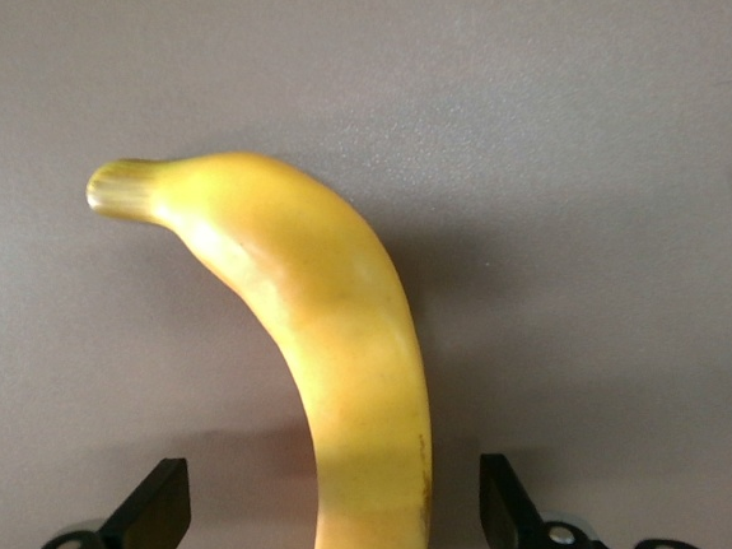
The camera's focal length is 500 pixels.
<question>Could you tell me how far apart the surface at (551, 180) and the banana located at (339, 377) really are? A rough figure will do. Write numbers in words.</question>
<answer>Eight centimetres.</answer>
